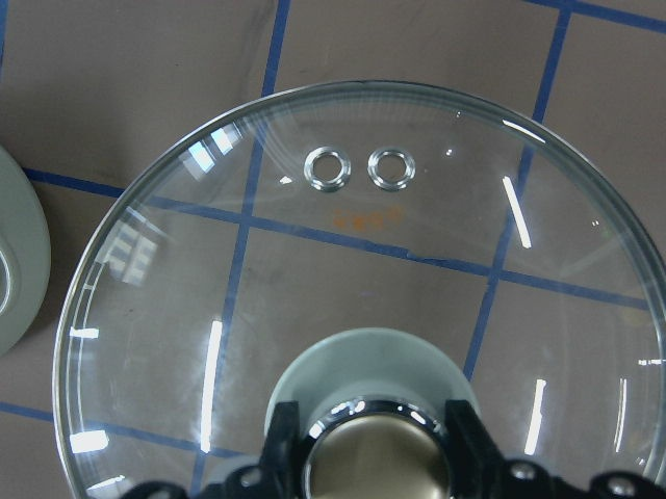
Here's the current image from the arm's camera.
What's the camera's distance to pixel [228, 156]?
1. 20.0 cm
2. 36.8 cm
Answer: 1.
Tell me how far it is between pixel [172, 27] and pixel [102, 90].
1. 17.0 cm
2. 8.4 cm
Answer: 2.
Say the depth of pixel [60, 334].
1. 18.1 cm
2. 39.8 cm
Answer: 1.
